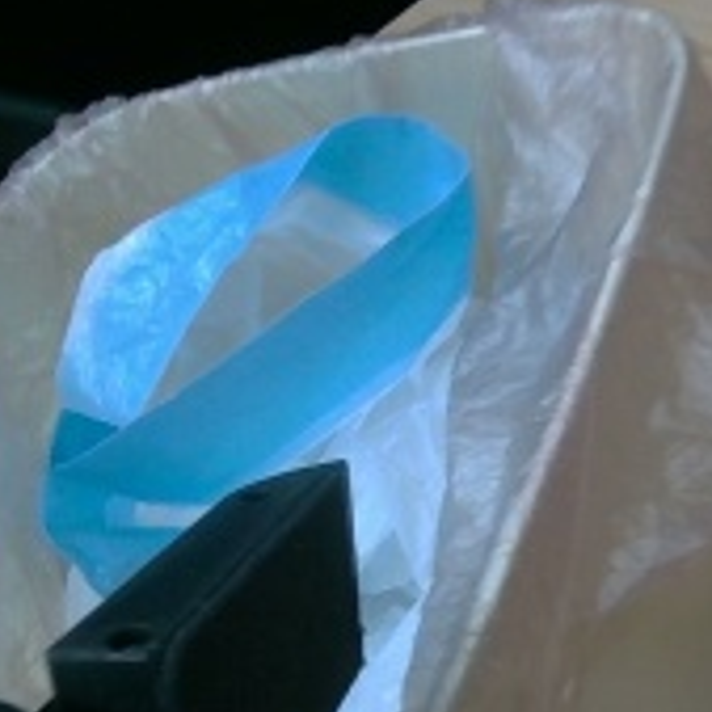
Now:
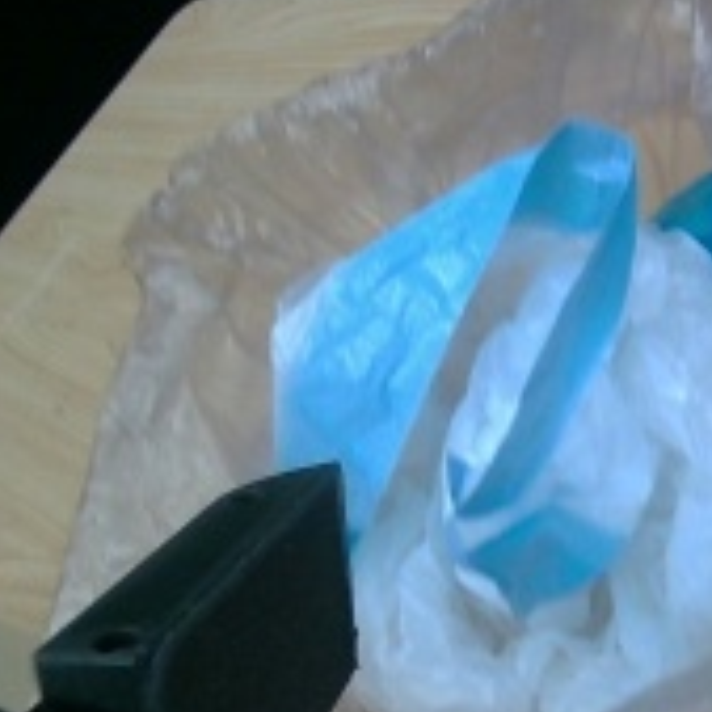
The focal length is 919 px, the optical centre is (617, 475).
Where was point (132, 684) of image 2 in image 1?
on the gripper
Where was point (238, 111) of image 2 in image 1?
out of view
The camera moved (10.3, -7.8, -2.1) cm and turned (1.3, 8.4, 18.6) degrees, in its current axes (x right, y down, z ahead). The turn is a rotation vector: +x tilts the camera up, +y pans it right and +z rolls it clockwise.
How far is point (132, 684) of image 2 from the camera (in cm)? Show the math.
Match in image 1: it moves with the camera, so can't triangulate
Depth by eye ≈ 6.2 cm
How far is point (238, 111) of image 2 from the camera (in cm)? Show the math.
Match in image 1: out of view, so can't triangulate
Depth by eye ≈ 50.3 cm
